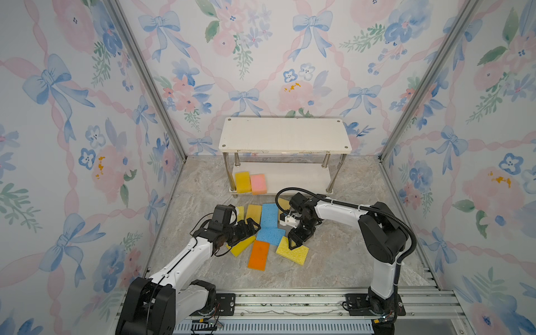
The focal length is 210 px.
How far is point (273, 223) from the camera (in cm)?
92.3
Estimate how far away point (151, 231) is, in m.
0.946
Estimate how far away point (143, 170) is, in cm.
88.6
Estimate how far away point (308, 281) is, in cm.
81.0
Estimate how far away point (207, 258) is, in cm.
58.5
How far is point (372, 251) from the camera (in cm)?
53.7
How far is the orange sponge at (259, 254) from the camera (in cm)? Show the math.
Edges: (256, 268), (262, 241)
Real span ≈ 11.4 cm
Apparent span = √((262 − 256)² + (268 − 241)²) = 28 px
Depth = focal length × real span / apparent span = 210 × 11.4 / 28 = 85.5 cm
